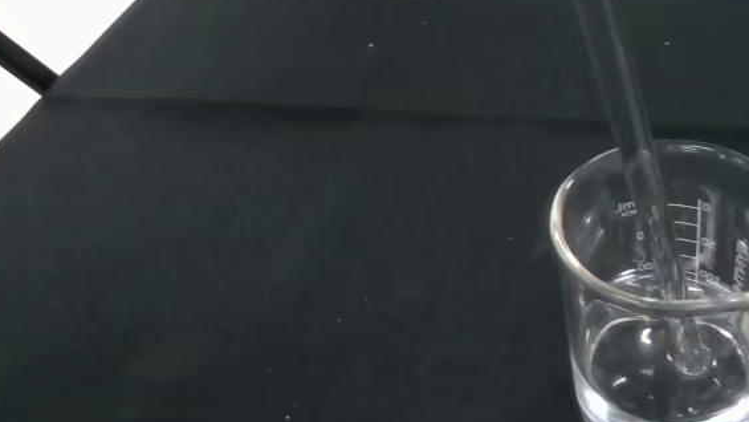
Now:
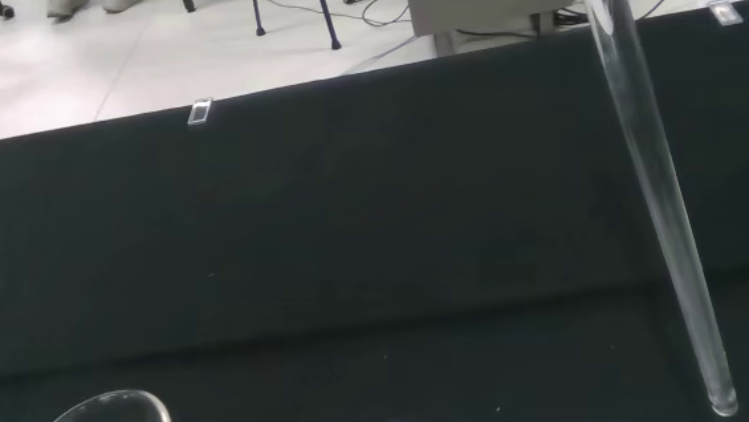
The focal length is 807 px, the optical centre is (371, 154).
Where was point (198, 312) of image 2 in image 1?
[654, 84]
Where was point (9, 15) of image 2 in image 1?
out of view
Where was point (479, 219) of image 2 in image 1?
out of view
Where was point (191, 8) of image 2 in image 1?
out of view
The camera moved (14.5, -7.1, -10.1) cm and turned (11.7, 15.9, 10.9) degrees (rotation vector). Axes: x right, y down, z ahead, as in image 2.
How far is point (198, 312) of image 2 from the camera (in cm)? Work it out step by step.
In image 1: (654, 84)
Lens distortion: small
Without the rotation = (654, 84) rotated by (-11.7, -15.9, -10.9) degrees = (418, 220)
Parallax in x = 418 - 198 = 220 px
Pixels from centre = 418 - 371 = 47 px
Depth = (focal length * move right - pixels from centre * move ahead) / parallax = (807 * 14.5 - 47 * (-10.1)) / 220 = (11701.5 - (-474.7)) / 220 = 12176.2 / 220 = 55.3 cm
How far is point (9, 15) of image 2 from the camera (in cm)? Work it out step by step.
In image 1: out of view, so can't triangulate
Estimated depth ≈ 349.4 cm
